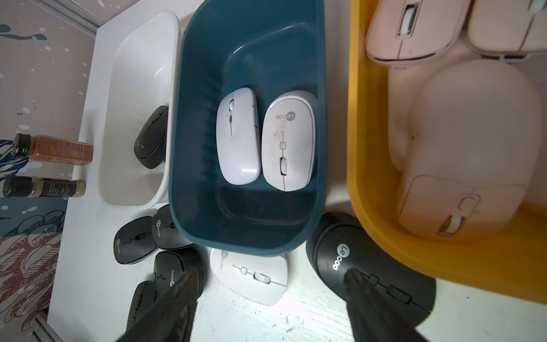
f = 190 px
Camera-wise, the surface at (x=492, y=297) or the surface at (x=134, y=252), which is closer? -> The surface at (x=492, y=297) is closest.
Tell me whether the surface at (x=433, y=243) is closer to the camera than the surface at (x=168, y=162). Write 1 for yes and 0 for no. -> 1
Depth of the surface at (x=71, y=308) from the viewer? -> 40.9cm from the camera.
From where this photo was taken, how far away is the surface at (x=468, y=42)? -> 12.7cm.
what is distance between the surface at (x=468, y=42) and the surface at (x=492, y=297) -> About 16.4cm.
